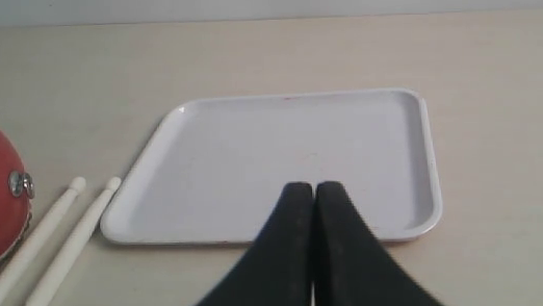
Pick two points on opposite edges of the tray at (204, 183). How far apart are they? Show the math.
Actual span ≈ 26.2 cm
Edge pixels: (131, 169), (434, 163)
Apparent span = √((434 − 131)² + (169 − 163)²) = 303 px
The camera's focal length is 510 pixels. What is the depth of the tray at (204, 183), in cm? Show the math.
Depth = focal length × actual span ÷ apparent span = 510 × 26.2 ÷ 303 = 44.1 cm
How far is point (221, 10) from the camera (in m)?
0.755
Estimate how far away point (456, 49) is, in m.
0.588
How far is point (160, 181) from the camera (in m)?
0.447
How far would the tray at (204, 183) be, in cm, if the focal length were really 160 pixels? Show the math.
Depth = focal length × actual span ÷ apparent span = 160 × 26.2 ÷ 303 = 13.8 cm
